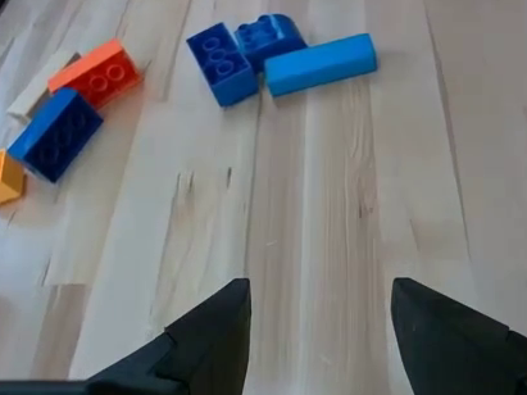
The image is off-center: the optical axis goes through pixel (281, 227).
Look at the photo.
from the fingertips to the light blue bar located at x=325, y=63, what's the x, y, z offset in centimetres? axes are x right, y up, z backward.
Answer: [1.9, 13.0, -17.1]
